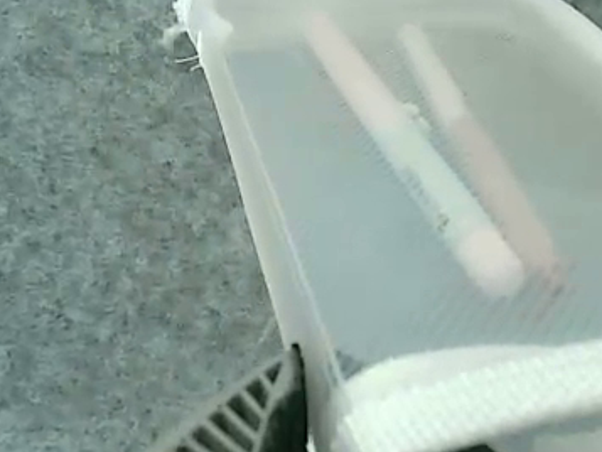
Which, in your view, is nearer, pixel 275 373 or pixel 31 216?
pixel 275 373

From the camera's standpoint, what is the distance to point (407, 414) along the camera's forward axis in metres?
0.101

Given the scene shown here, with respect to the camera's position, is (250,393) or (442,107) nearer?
(250,393)

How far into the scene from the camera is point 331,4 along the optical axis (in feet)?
0.866

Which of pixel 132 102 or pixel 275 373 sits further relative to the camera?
pixel 132 102

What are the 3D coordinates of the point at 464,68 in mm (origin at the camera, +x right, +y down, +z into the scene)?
(57, -55, 267)

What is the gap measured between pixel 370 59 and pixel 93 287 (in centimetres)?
11.8

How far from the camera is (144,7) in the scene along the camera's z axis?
262mm

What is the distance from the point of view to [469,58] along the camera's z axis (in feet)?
0.883

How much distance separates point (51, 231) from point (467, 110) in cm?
14.1

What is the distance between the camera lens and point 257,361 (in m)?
0.252

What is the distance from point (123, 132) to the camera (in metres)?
0.258

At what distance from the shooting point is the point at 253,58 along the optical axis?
10.10 inches

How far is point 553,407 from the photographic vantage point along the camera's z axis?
10.4cm

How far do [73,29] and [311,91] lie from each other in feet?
0.256

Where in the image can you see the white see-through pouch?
(528,216)

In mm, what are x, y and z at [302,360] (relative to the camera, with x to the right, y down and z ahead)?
(0, 24, 137)

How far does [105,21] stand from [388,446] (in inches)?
7.99
